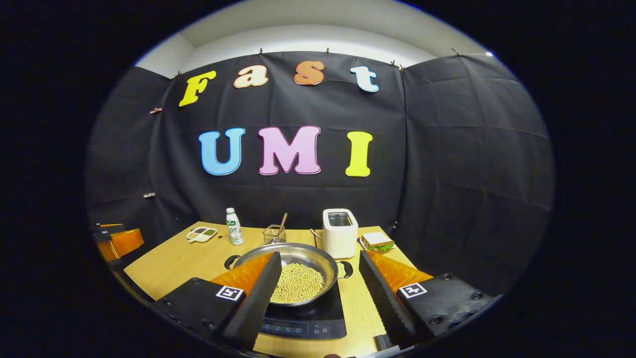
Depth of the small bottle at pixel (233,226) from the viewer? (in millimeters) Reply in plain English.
624 mm, roughly.

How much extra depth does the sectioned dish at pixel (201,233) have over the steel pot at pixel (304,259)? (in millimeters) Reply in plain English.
My estimate is 192 mm.

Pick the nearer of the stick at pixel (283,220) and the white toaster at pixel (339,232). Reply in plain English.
The nearer one is the white toaster.

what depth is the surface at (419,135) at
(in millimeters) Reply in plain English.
Its depth is about 895 mm.

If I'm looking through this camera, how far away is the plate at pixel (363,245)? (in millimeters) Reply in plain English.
Roughly 633 mm from the viewpoint.

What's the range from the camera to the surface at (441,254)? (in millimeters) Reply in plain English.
Its depth is about 678 mm.

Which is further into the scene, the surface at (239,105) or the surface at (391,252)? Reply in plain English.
The surface at (239,105) is the more distant one.

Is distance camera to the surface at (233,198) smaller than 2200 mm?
yep

